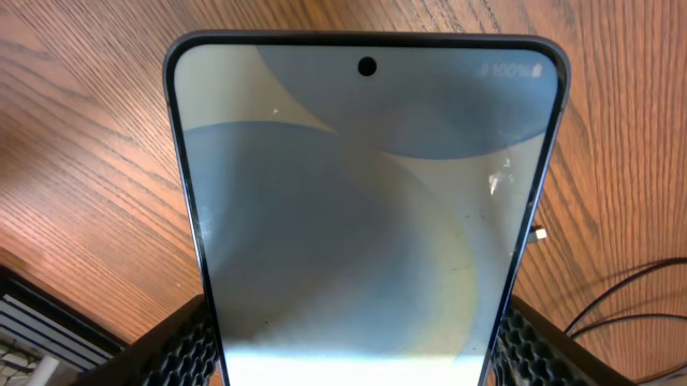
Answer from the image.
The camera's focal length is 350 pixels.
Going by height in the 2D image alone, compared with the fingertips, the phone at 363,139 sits higher.
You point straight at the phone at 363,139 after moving 0.5 cm right and 5.1 cm up.
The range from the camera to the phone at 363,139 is 7.0 cm.
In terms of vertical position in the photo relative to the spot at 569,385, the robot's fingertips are further up.
